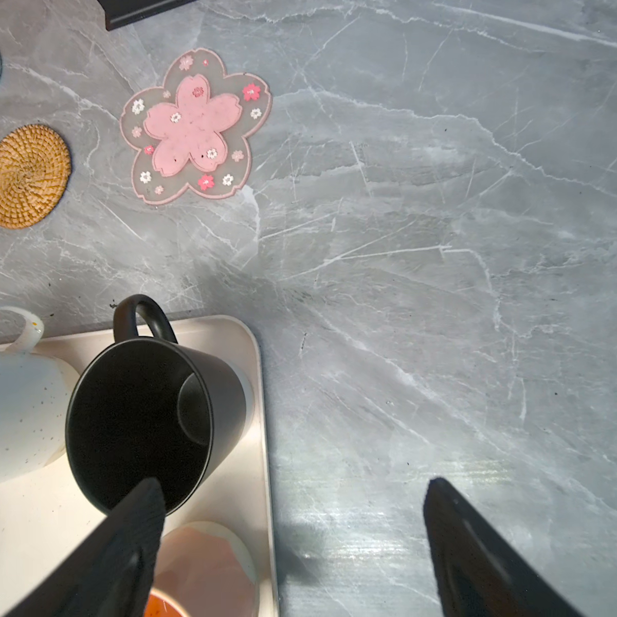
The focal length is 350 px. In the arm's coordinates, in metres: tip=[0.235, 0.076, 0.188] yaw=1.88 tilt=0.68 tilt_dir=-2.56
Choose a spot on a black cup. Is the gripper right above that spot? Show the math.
Black cup: pixel (153, 417)
Where the gripper would land: (338, 413)
Error right in the picture ≈ -0.131 m
Error up in the picture ≈ 0.000 m
Picture right, in the arm's axes = (cos(yaw), sin(yaw)) = (cos(1.88), sin(1.88)) = (-0.304, 0.953)
Picture up, in the arm's axes = (-sin(yaw), cos(yaw)) = (-0.953, -0.304)
Move = error right × picture right + error up × picture up = -0.131 × (-0.304, 0.953) + 0.000 × (-0.953, -0.304) = (0.040, -0.125) m
Goal = tip + move = (0.235, 0.076) + (0.040, -0.125) = (0.275, -0.049) m
Length of the move = √(0.040² + (-0.125)²) = 0.131 m
Lined up (within 0.02 m)? 0.131 ≥ 0.02, so no
